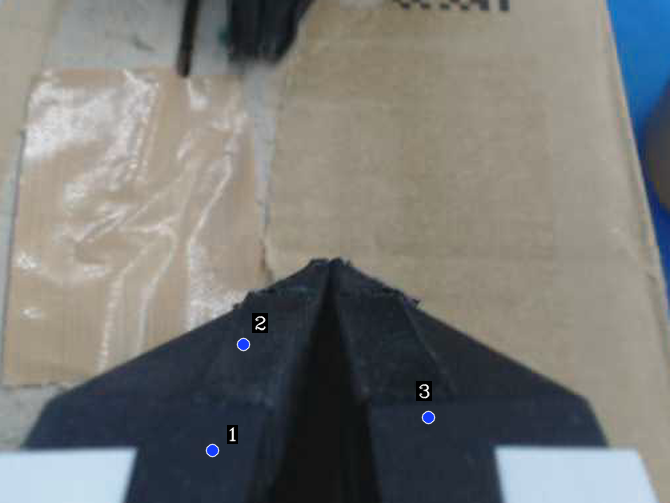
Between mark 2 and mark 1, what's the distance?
Around 23 millimeters
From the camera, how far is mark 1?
Around 60 millimeters
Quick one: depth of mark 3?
Around 63 millimeters
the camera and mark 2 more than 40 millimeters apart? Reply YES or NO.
YES
